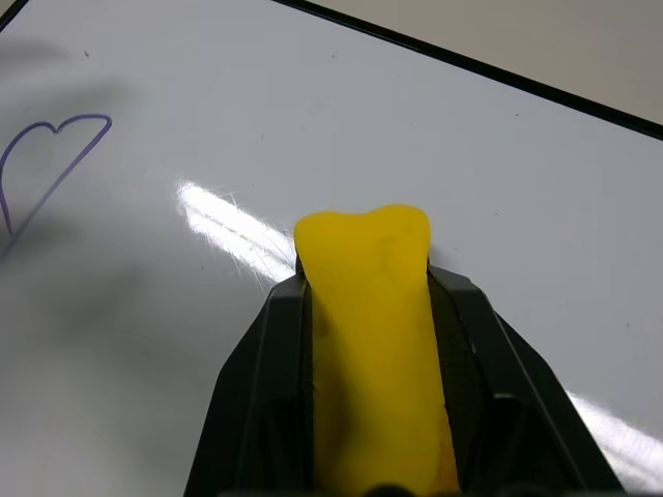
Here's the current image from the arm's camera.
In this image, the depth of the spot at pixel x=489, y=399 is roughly 6 cm.
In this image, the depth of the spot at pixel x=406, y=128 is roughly 14 cm.
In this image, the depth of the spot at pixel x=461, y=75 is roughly 14 cm.
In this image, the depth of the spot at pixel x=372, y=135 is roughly 14 cm.
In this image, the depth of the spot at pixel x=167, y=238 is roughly 13 cm.
